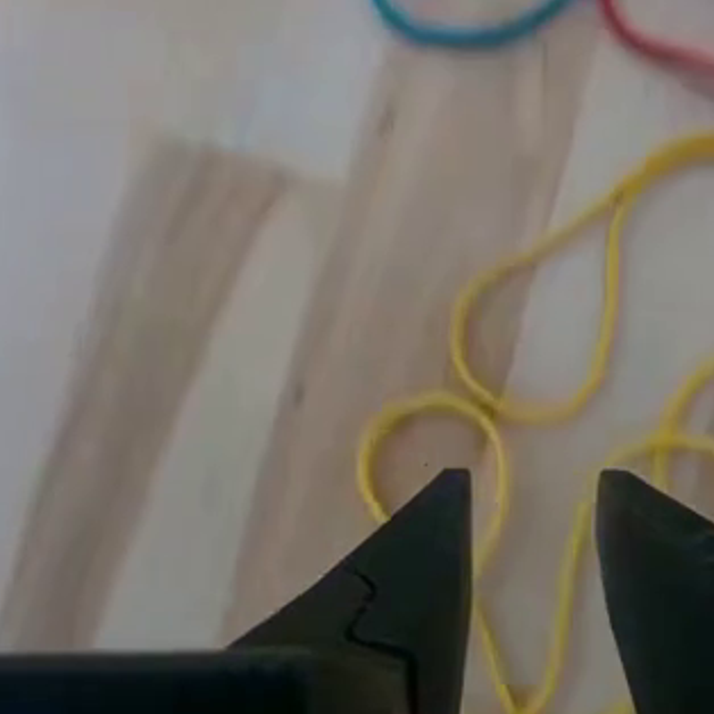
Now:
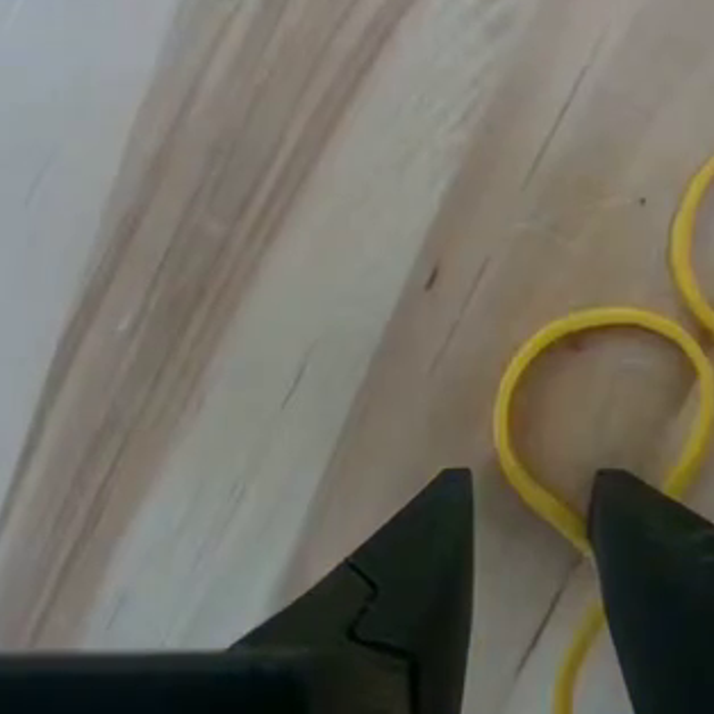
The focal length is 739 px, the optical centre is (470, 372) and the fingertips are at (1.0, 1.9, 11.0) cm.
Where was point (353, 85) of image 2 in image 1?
[232, 276]
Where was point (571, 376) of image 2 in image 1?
[404, 447]
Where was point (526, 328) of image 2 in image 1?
[367, 420]
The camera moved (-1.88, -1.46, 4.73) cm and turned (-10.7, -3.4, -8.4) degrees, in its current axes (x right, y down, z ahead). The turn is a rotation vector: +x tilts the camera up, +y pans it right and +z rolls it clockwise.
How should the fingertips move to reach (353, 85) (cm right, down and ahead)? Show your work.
Match in image 1: (232, 276)
Lens distortion: small
Corrected for the turn = (232, 276) rotated by (10.7, 3.4, 8.4) degrees = (297, 102)
Shift in x = 297 - 353 = -56 px
Pixels from centre = 297 - 470 = -173 px
Depth = (focal length × move right - pixels from centre × move ahead) / shift = (739 × (-1.88) - (-173) × 4.73) / (-56) = (-1389.32 - (-818.29)) / (-56) = -571.03 / (-56) = 10.2 cm
Right of the camera = (x - centre x) × depth / focal length = (353 - 470) × 10.2 / 739 = -1.6 cm
Down from the camera = (y - centre y) × depth / focal length = (85 - 372) × 10.2 / 739 = -4.0 cm
Offset = (right, down, depth) - fingertips = (-1.6, -4.0, 10.2) - (1.0, 1.9, 11.0) = (-2.6, -5.9, -0.8) cm
If I closed now, would that point be between the fingertips? no
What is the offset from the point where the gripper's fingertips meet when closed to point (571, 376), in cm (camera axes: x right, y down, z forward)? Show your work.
Match in image 1: (404, 447)
Lens distortion: small
Corrected for the turn = (404, 447) rotated by (10.7, 3.4, 8.4) degrees = (448, 302)
Shift in x = 448 - 571 = -123 px
Pixels from centre = 448 - 470 = -22 px
Depth = (focal length × move right - pixels from centre × move ahead) / shift = (739 × (-1.88) - (-22) × 4.73) / (-123) = (-1389.32 - (-104.06)) / (-123) = -1285.26 / (-123) = 10.4 cm
Right of the camera = (x - centre x) × depth / focal length = (571 - 470) × 10.4 / 739 = 1.4 cm
Down from the camera = (y - centre y) × depth / focal length = (376 - 372) × 10.4 / 739 = 0.1 cm
Offset = (right, down, depth) - fingertips = (1.4, 0.1, 10.4) - (1.0, 1.9, 11.0) = (0.4, -1.8, -0.6) cm
If I closed now, would that point be between the fingertips? no
